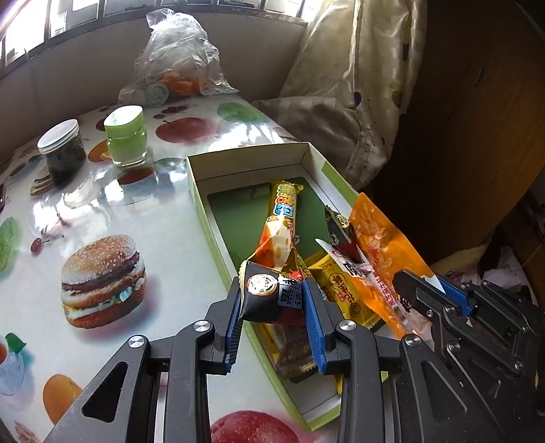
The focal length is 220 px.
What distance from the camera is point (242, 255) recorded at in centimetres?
18.3

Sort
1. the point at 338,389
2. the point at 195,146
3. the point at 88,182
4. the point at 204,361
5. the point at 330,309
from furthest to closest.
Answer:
the point at 195,146 → the point at 88,182 → the point at 338,389 → the point at 330,309 → the point at 204,361

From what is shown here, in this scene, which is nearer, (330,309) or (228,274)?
(330,309)

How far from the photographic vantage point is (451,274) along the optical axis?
2.093ft

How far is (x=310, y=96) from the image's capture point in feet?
1.88

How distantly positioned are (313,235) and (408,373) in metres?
0.17

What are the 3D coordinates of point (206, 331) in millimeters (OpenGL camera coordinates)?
(-25, -41, -73)

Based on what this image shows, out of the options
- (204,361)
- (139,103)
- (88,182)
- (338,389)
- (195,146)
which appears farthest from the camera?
(139,103)

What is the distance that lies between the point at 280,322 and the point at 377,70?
2.045 ft

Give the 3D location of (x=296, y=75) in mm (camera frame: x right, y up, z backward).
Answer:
(72, 439, -553)

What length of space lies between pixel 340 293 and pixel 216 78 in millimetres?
404

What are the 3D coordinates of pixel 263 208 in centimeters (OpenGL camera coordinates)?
(-0.9, 1.3, -22.1)

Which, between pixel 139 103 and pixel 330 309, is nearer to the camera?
pixel 330 309

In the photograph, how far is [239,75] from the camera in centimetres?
51.7

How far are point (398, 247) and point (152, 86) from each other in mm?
459

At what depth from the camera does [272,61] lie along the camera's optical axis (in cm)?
53.1

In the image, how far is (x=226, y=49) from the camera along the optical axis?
1.443ft

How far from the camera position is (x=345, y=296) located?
15.8 centimetres

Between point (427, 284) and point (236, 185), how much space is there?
0.20m

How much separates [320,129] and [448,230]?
2.093 feet

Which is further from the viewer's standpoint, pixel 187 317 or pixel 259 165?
pixel 259 165

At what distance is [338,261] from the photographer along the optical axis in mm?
157

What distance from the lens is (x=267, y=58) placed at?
20.39 inches
